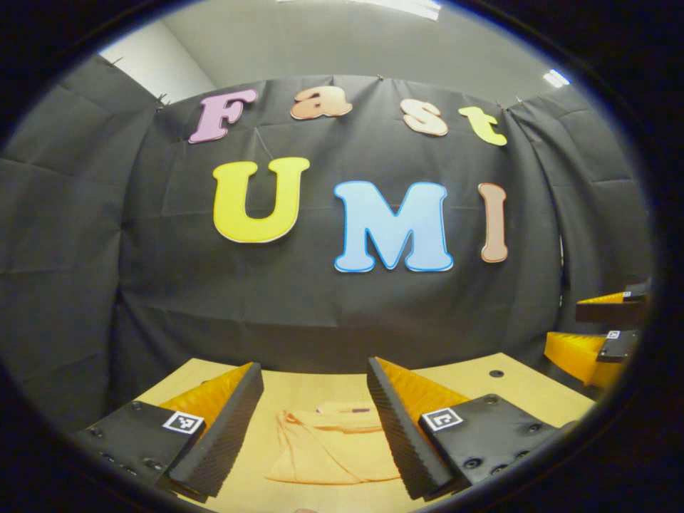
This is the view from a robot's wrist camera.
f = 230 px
Q1. Find the depth of the spot at 189,188.
A1. About 26.6 in.

Q2. Compare the depth of the spot at 392,328 and the spot at 412,379; which is closer to the camera?
A2. The spot at 412,379.

Q3. Distance of the spot at 495,208 from the lens?
A3. Roughly 28.1 in.

